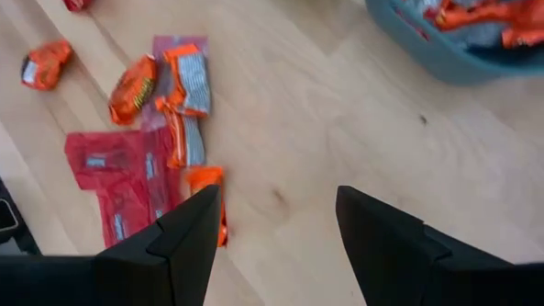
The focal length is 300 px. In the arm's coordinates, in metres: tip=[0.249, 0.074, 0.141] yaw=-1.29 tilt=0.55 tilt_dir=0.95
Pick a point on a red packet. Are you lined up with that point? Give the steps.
Red packet: pixel (78, 4)
Going straight down, the gripper lands at: (329, 176)
Gap right in the picture: about -0.278 m
Gap up in the picture: about 0.196 m
Picture right, in the arm's axes = (cos(yaw), sin(yaw)) = (cos(-1.29), sin(-1.29)) = (0.277, -0.961)
Picture up, in the arm's axes = (-sin(yaw), cos(yaw)) = (0.961, 0.277)
Move = gap right * picture right + gap up * picture up = -0.278 * (0.277, -0.961) + 0.196 * (0.961, 0.277) = (0.111, 0.321) m
Target = tip + move = (0.249, 0.074) + (0.111, 0.321) = (0.360, 0.395) m
Distance to move = sqrt(0.111^2 + 0.321^2) = 0.340 m
Lined up (within 0.02 m)? 0.340 >= 0.02, so no
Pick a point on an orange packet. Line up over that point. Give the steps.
Orange packet: pixel (135, 86)
Going straight down, the gripper lands at: (329, 176)
Gap right in the picture: about -0.183 m
Gap up in the picture: about 0.087 m
Picture right, in the arm's axes = (cos(yaw), sin(yaw)) = (cos(-1.29), sin(-1.29)) = (0.277, -0.961)
Picture up, in the arm's axes = (-sin(yaw), cos(yaw)) = (0.961, 0.277)
Move = gap right * picture right + gap up * picture up = -0.183 * (0.277, -0.961) + 0.087 * (0.961, 0.277) = (0.033, 0.200) m
Target = tip + move = (0.249, 0.074) + (0.033, 0.200) = (0.282, 0.274) m
Distance to move = sqrt(0.033^2 + 0.200^2) = 0.203 m
Lined up before moving (within 0.02 m)? 0.203 >= 0.02, so no
